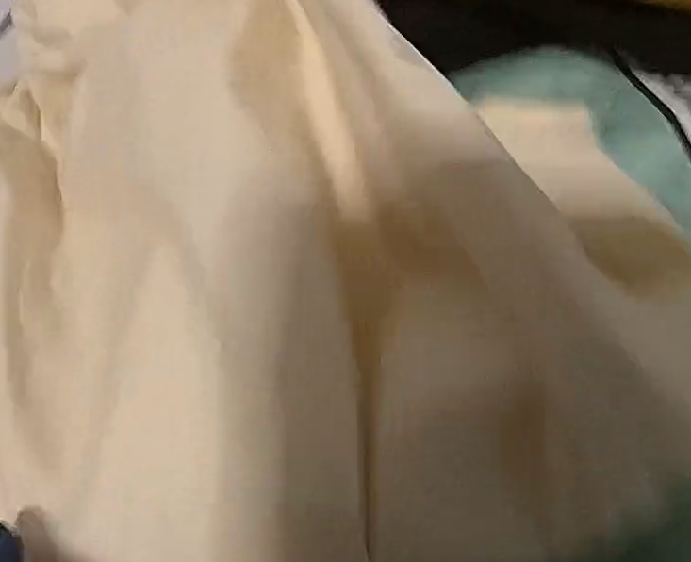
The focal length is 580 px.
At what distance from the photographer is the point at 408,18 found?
19.8cm

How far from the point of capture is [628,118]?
0.515 ft

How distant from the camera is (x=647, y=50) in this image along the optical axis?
0.509 feet

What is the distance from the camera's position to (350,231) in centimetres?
11.8

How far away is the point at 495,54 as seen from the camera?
0.653ft

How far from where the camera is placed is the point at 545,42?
0.616 ft

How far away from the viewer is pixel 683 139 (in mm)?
142

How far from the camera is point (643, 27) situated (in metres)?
0.150
